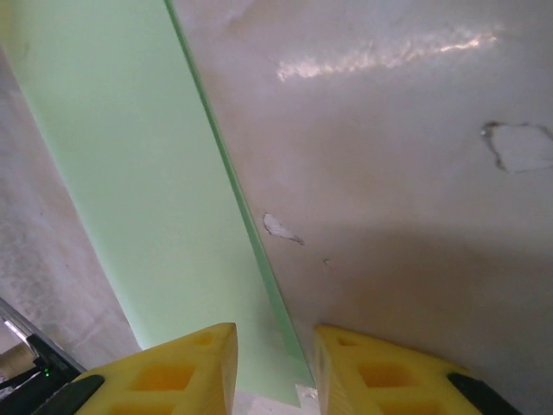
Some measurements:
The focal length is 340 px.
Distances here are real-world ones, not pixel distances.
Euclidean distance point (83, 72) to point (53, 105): 33 mm.
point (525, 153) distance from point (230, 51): 55 mm.
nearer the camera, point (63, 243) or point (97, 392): Point (97, 392).
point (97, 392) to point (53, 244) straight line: 185 mm.
